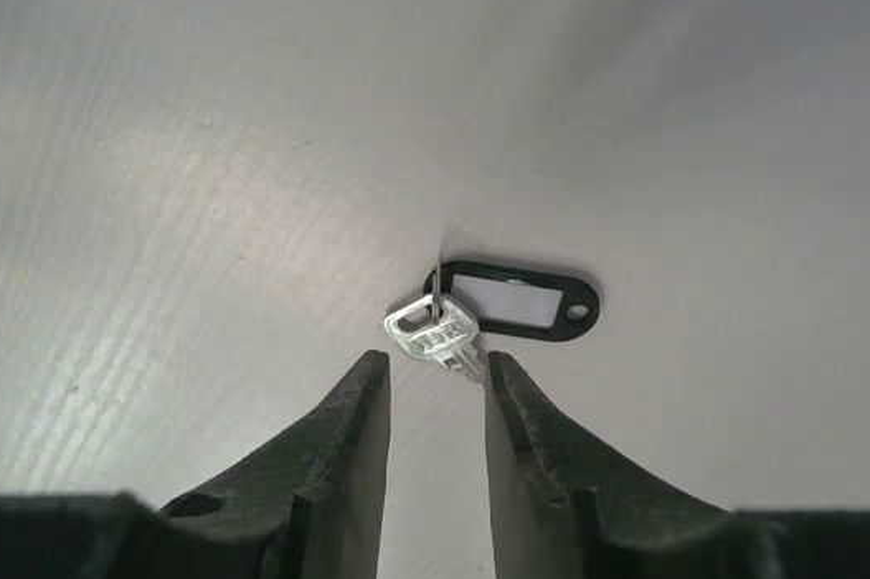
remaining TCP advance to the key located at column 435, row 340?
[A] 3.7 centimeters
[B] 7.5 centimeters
A
